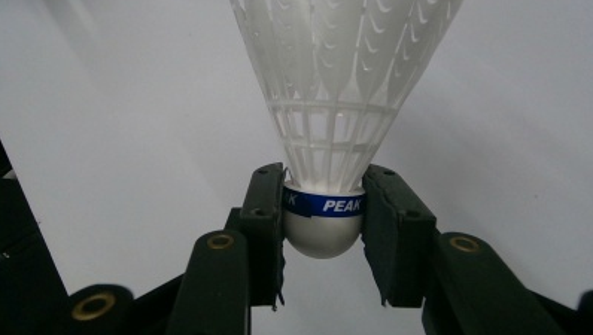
Q1. How far back from the lens is the white shuttlecock at (x=343, y=76)?
A1. Roughly 0.062 m from the viewpoint.

Q2. What distance separates the spot at (x=106, y=67) from the camera?
A2. It's 0.260 m away.

Q3. Camera-to-spot at (x=6, y=84) range?
A3. Close to 0.272 m.

Q4. Say whether the spot at (x=160, y=249) sits closer to the lens than the spot at (x=8, y=125) does. Yes or no?
A4. Yes

Q5. hey which is further back, the spot at (x=404, y=256) or the spot at (x=303, y=302)
A5. the spot at (x=303, y=302)

Q6. How far is the spot at (x=404, y=256) away from the white shuttlecock at (x=343, y=76)?
A6. The distance is about 0.041 m.

Q7. From the spot at (x=2, y=291), how far is the spot at (x=6, y=84)?
A7. roughly 0.177 m

Q8. please estimate depth for the spot at (x=2, y=291)
A8. I'd estimate 0.266 m.

